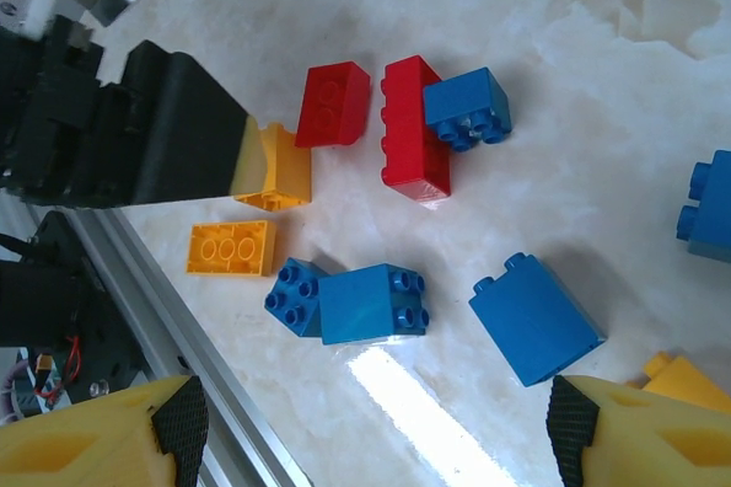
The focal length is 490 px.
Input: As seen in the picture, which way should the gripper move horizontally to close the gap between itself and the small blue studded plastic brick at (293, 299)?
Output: left
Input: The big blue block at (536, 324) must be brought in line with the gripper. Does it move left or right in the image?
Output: left
